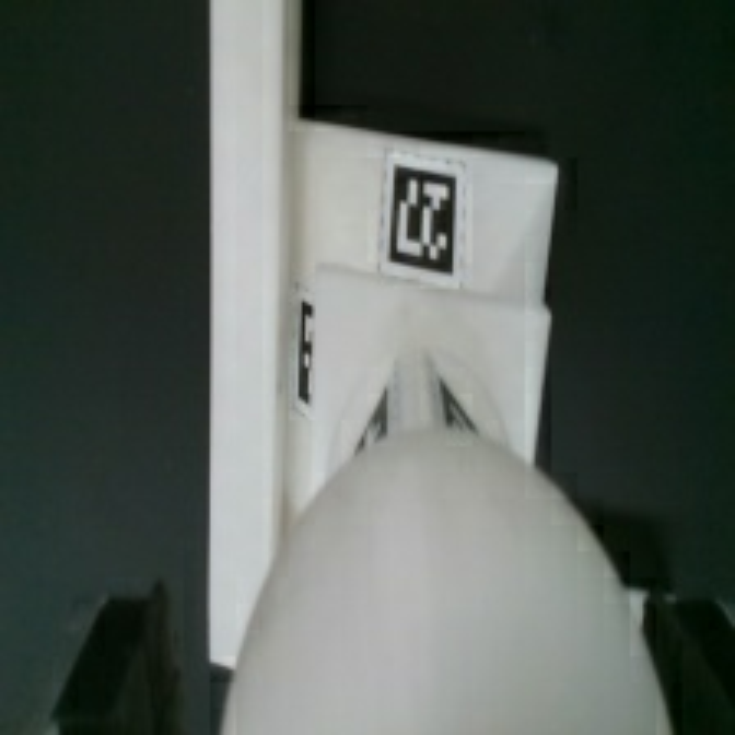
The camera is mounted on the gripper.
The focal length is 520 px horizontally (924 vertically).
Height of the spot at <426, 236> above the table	2.1cm.
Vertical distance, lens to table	18.3cm.
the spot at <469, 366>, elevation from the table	6.5cm.
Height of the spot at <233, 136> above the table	3.1cm.
